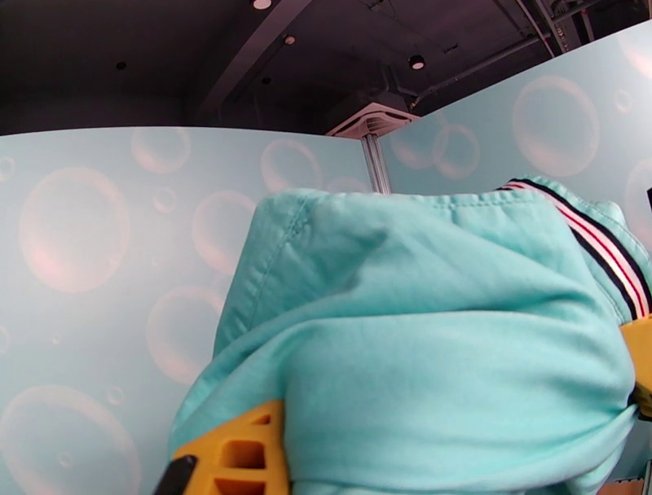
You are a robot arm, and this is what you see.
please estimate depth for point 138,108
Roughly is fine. About 258 centimetres.
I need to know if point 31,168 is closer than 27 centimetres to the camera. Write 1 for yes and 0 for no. 0
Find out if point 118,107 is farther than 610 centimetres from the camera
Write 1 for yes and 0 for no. 0
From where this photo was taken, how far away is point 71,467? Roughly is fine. About 39 centimetres.
